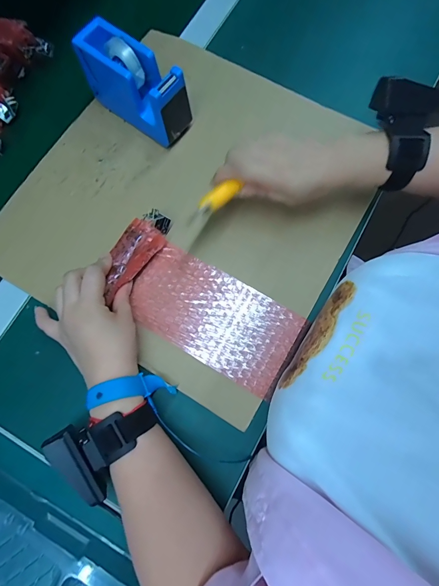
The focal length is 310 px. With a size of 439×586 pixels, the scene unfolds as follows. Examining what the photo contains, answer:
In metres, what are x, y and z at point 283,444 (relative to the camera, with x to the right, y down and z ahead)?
(0.042, 0.100, 0.207)

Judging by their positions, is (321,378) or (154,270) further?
(154,270)

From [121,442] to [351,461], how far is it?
0.599 feet

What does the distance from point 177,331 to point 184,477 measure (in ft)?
0.456

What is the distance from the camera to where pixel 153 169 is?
394mm

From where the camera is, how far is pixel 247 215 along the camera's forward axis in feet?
1.242

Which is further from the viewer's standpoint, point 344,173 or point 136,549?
point 344,173

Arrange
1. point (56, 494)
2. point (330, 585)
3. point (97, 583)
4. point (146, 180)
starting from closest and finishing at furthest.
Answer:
point (330, 585) → point (97, 583) → point (56, 494) → point (146, 180)

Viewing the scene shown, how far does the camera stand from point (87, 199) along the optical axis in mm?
384

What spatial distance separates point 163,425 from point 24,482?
156 millimetres

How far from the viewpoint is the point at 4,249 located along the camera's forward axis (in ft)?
1.181

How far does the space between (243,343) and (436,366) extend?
7.65 inches

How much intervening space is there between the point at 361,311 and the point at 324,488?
111 millimetres

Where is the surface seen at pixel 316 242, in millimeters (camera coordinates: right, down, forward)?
(114, -60, 371)

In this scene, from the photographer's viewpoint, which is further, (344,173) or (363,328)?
(344,173)

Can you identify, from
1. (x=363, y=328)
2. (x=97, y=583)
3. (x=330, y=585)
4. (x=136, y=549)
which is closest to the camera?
(x=330, y=585)

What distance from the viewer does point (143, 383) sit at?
1.006 feet

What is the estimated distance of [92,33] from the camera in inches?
13.58

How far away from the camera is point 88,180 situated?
1.283 feet

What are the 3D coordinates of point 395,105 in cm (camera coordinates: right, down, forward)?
(16.5, -17.6, 29.5)

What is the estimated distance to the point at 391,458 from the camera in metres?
0.160

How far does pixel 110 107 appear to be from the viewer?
0.405m

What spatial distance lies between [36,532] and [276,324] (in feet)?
0.980
